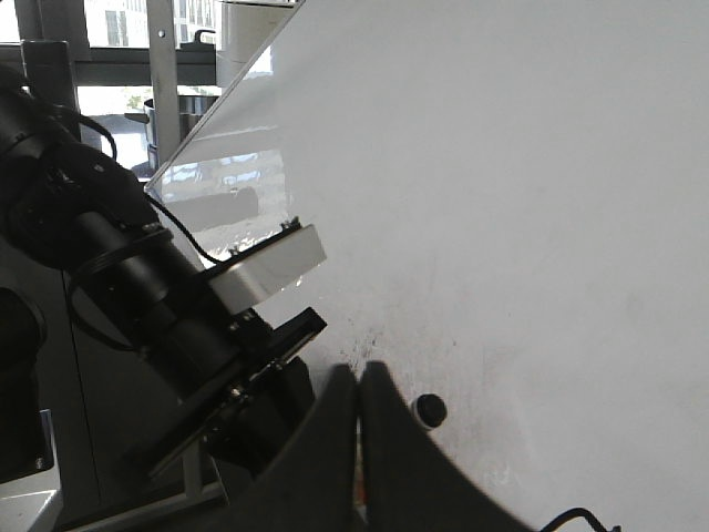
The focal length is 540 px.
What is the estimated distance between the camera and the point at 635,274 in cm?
30.5

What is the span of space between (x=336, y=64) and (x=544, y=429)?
0.519 metres

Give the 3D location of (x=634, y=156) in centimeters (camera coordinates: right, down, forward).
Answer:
(17.2, -6.1, 34.1)

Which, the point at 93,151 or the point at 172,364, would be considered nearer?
the point at 172,364

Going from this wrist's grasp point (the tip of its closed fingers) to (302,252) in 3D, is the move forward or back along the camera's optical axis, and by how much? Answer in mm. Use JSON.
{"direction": "forward", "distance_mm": 171}

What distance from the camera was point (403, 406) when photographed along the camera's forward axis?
0.305ft

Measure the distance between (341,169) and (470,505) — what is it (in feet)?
1.662

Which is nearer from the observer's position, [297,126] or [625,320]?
[625,320]

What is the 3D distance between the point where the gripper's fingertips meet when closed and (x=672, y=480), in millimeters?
205

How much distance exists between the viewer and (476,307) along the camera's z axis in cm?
36.6

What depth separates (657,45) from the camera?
368mm

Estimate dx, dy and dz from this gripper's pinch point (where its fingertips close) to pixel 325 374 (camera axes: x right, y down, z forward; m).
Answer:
(-0.027, 0.063, 0.311)

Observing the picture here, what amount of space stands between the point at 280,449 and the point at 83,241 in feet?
0.517

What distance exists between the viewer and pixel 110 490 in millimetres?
1134

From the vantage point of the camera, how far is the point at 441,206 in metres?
0.435

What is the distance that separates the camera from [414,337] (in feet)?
1.273

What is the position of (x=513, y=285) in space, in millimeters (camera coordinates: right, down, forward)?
(101, 20, 355)

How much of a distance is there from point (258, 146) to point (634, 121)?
47.8cm

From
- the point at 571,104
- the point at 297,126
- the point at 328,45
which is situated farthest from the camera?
the point at 328,45

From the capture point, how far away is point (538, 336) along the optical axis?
1.069 feet

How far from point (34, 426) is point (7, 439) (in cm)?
2.4

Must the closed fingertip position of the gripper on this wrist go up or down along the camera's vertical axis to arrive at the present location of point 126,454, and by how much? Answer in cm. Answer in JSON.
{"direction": "down", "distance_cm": 6.7}

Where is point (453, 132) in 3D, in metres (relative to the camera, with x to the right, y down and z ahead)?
(0.082, -0.105, 0.467)

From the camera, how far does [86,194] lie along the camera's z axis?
304 mm

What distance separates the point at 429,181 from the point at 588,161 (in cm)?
13.5

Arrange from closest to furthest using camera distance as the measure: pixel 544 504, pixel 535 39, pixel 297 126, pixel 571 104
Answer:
pixel 544 504
pixel 571 104
pixel 535 39
pixel 297 126

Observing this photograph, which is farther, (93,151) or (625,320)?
(93,151)
